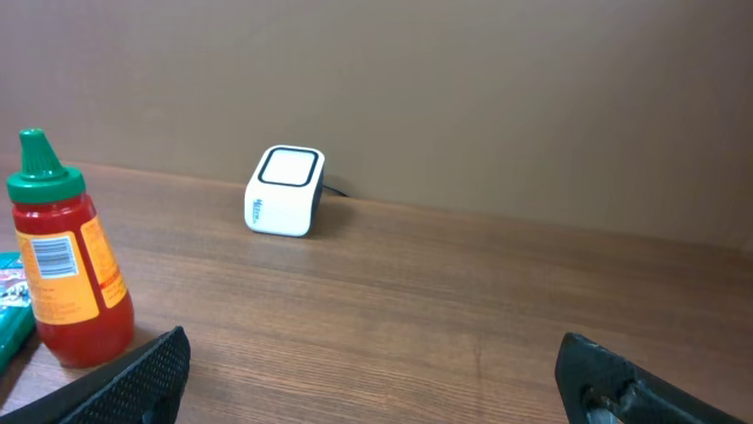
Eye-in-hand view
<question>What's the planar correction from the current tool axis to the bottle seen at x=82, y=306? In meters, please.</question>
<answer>0.210 metres to the left; 0.105 metres down</answer>
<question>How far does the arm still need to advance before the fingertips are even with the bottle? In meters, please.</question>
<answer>0.146 metres</answer>
